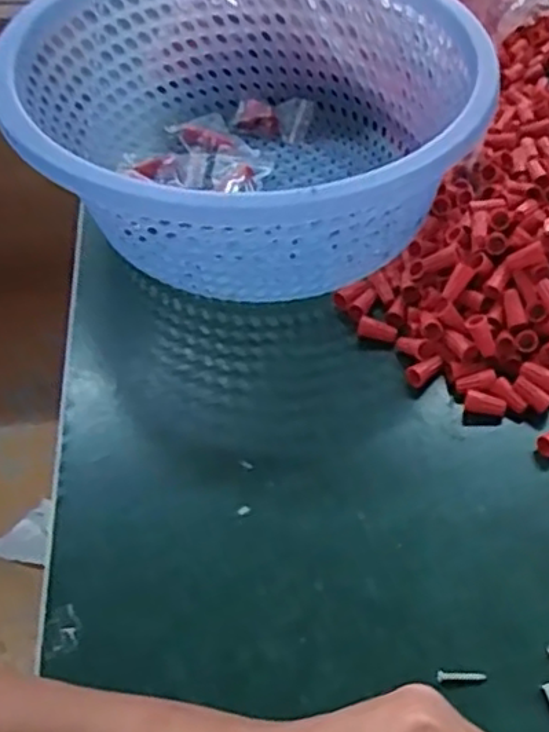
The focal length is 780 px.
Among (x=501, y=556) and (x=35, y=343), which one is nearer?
(x=501, y=556)

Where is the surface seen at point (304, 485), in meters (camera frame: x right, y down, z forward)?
(0.016, 0.060, 0.392)

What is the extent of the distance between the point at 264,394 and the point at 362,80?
0.881ft

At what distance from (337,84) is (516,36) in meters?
0.164

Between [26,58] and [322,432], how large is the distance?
28.0 centimetres

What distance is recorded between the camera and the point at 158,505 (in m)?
0.393

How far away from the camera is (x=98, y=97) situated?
56.2 cm

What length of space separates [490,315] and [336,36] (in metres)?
0.261

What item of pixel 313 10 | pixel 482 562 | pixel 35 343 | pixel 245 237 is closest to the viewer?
pixel 482 562

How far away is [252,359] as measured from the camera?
17.83 inches

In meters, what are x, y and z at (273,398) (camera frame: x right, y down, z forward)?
(0.001, 0.018, 0.435)

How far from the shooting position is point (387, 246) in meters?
0.460

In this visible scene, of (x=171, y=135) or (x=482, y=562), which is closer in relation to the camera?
(x=482, y=562)

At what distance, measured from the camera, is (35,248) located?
2.019 meters

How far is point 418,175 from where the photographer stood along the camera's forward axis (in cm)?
38.7

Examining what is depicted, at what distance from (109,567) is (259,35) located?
15.82 inches

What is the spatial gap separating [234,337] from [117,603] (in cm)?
16.8

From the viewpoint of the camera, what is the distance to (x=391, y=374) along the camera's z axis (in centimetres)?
43.2

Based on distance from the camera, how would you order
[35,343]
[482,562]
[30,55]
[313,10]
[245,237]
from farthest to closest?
[35,343] → [313,10] → [30,55] → [245,237] → [482,562]

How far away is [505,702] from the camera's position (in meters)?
0.307

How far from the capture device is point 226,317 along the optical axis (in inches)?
18.68

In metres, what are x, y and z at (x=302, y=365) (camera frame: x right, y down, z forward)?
(0.017, 0.000, 0.448)

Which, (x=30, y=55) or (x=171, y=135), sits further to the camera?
(x=171, y=135)
